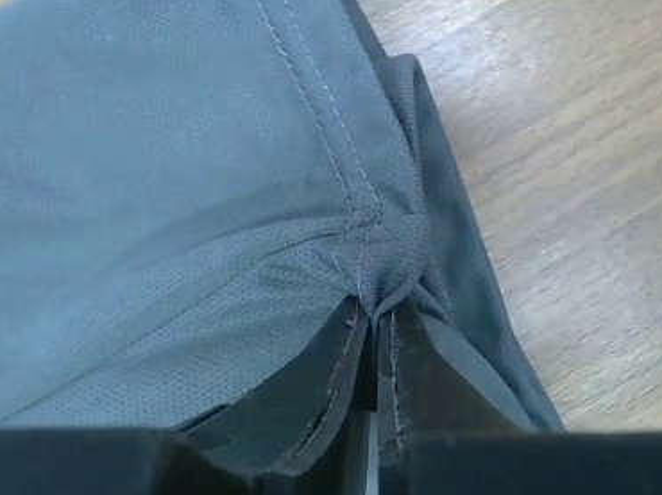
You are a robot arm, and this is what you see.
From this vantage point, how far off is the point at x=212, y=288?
0.191 m.

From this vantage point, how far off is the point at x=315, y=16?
0.176 m.

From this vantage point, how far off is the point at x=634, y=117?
0.179 m.

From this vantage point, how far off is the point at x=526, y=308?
0.190 m.

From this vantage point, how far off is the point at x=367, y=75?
0.175 m.

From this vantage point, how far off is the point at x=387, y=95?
0.177 m.

